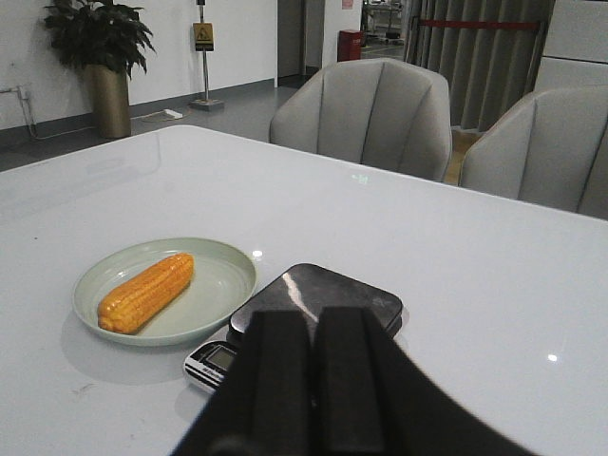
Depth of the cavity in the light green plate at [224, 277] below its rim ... 2.2 centimeters
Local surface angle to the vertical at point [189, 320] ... 88°
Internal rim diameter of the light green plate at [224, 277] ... 19.1 centimeters
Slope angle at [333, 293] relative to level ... 0°
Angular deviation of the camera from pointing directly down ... 63°
